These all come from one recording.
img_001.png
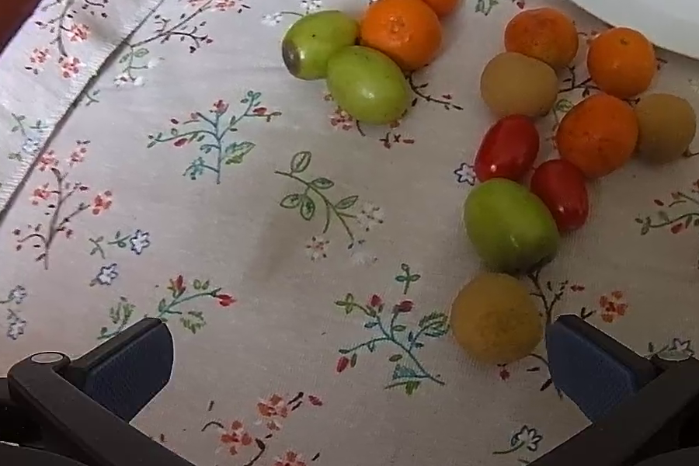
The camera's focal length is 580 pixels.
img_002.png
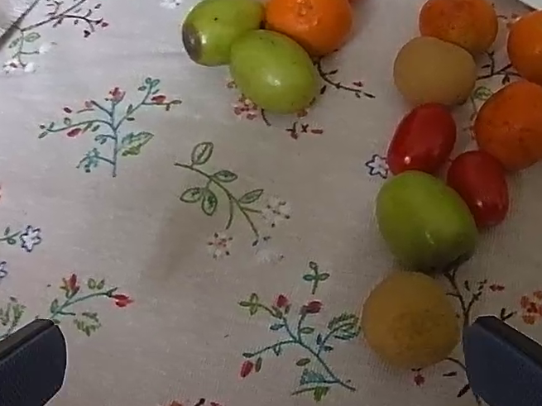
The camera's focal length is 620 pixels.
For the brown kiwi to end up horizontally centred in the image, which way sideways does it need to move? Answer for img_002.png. left
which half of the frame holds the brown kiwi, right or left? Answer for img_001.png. right
